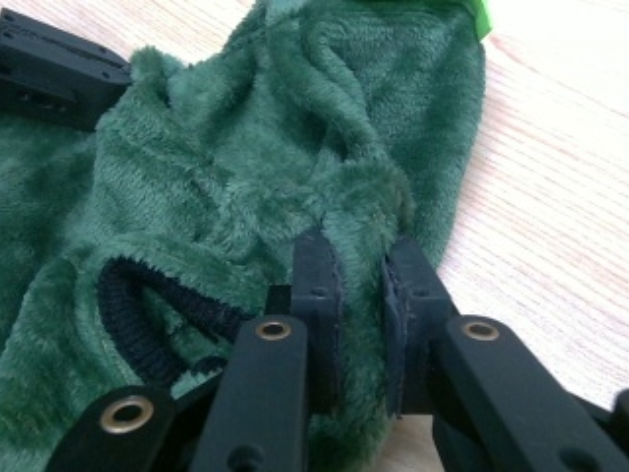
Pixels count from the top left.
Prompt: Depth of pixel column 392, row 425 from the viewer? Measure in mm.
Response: 86

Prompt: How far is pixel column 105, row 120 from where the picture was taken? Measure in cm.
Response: 11.9

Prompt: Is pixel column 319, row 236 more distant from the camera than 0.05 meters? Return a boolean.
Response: True

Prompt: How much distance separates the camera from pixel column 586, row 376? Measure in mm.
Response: 102

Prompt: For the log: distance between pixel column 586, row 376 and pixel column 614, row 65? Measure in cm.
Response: 10.1

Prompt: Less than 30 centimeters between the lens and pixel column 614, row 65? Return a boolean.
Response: True

